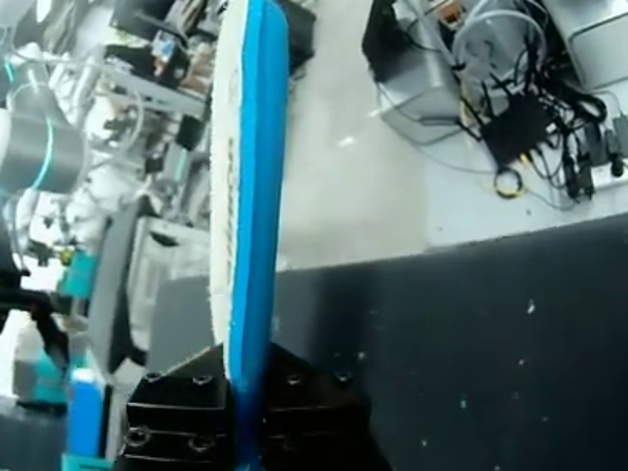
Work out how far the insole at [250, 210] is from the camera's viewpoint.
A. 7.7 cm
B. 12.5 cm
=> A. 7.7 cm
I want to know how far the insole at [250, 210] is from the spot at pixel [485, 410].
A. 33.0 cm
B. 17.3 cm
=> B. 17.3 cm
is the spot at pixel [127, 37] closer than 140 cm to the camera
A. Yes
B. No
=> B. No
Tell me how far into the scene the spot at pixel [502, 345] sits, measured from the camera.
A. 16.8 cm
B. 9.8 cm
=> A. 16.8 cm
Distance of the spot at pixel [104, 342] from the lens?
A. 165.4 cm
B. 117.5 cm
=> B. 117.5 cm
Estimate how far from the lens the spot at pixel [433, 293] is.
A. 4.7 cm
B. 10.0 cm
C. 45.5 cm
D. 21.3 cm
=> D. 21.3 cm
